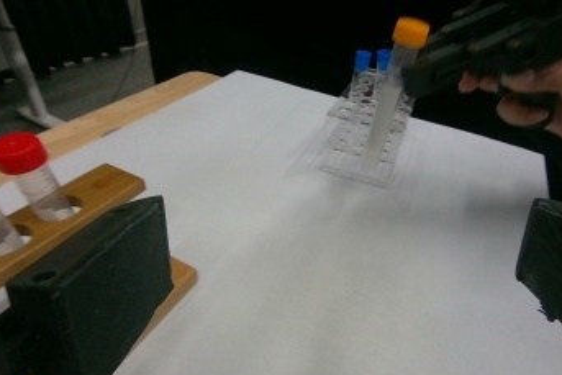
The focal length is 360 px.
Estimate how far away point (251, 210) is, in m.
0.345
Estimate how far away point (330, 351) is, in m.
0.241
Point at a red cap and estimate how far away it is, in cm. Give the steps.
Position in the image: (17, 151)
Edge pixels: (8, 134), (26, 171)
Size in the image = √((26 − 8)² + (171 − 134)²) = 41 px
Actual size ≈ 2.0 cm
Distance from the camera = focal length × actual size ÷ size in the image = 360 × 2.0 ÷ 41 = 17.6 cm
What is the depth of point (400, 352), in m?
0.245
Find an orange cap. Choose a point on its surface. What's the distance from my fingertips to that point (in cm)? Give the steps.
Where the fingertips would meet: pixel (339, 220), depth ≈ 11.4 cm
Orange cap: pixel (412, 28), depth ≈ 22.2 cm
Forward = object depth − fingertip depth = 22.2 − 11.4 = 10.8 cm
Right of the fingertips ≈ 5.5 cm
Down from the fingertips ≈ -11.3 cm
Straight-line distance = √(forward² + right² + down²) = √(10.8² + 5.5² + (-11.3)²) = 16.6 cm
